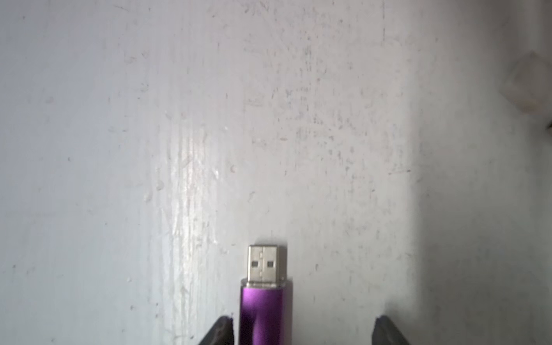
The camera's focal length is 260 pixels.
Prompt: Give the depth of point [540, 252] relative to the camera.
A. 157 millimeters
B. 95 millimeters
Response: B. 95 millimeters

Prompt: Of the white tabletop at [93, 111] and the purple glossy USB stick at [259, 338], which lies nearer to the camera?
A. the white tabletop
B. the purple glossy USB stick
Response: B. the purple glossy USB stick

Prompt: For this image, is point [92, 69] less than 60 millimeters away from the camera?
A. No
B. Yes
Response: A. No

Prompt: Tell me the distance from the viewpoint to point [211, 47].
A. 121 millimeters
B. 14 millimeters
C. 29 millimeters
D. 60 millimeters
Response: A. 121 millimeters

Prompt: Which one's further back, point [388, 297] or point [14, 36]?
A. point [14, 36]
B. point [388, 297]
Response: A. point [14, 36]

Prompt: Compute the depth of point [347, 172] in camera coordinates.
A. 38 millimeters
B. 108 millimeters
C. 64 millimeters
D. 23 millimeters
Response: B. 108 millimeters

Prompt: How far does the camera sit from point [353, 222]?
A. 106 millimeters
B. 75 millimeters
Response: A. 106 millimeters

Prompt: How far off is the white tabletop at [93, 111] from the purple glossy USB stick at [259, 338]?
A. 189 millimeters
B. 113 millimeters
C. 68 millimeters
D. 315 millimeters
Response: B. 113 millimeters

